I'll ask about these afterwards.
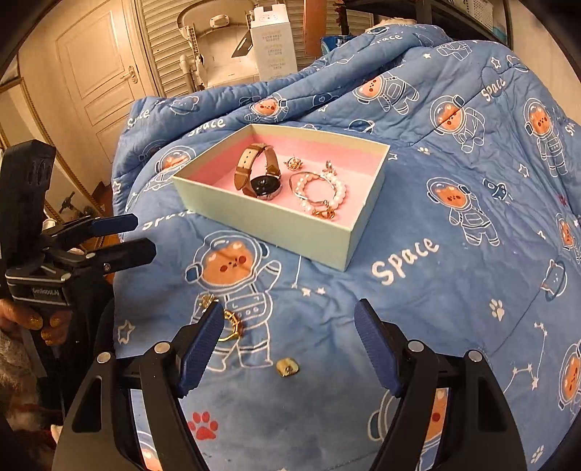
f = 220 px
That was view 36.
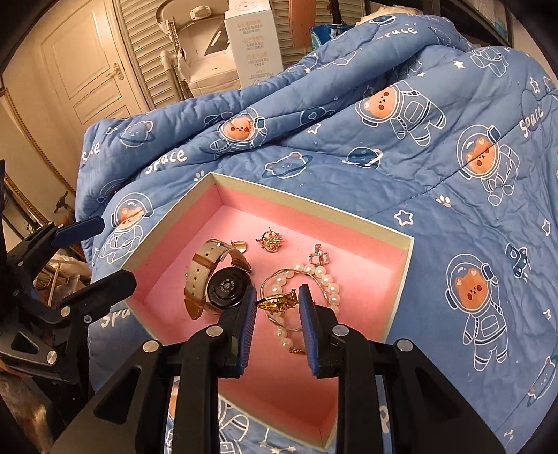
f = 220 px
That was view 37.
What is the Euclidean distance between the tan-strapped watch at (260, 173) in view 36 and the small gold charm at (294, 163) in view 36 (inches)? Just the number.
1.8
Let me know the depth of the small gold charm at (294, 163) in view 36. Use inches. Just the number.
10.9
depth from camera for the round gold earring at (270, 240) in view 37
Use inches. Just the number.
7.8
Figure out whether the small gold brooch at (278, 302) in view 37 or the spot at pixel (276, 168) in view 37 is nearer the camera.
small gold brooch at (278, 302) in view 37
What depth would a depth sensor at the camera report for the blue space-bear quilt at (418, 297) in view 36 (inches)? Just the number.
5.9
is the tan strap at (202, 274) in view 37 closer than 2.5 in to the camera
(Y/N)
N
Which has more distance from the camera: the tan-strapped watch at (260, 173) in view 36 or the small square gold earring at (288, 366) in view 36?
tan-strapped watch
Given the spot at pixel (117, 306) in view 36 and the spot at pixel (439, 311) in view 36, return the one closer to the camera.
spot at pixel (439, 311) in view 36
